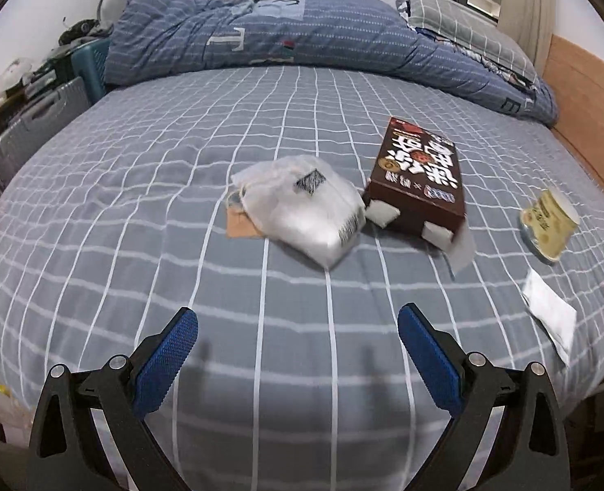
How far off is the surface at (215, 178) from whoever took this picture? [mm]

258mm

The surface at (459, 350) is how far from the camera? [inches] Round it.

3in

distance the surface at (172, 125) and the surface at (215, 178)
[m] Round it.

0.21m

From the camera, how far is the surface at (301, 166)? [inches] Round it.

8in

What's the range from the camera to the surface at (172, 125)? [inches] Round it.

14in

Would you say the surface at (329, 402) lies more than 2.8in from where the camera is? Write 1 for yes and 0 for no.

1

